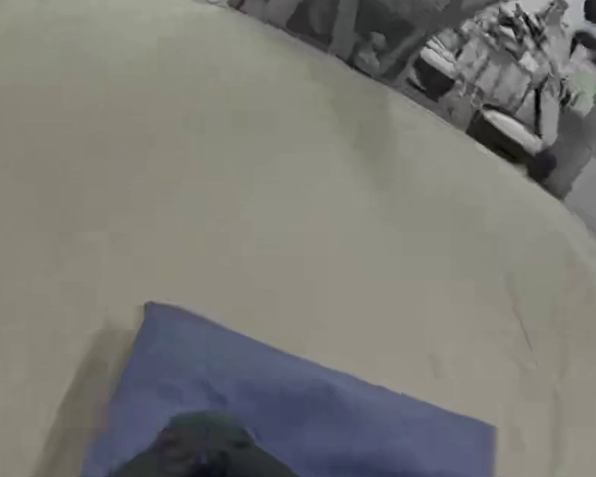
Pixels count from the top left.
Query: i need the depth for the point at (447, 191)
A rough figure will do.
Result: 67 cm.
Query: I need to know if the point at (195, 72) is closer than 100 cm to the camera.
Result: Yes.
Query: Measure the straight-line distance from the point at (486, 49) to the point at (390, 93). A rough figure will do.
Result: 321 cm.
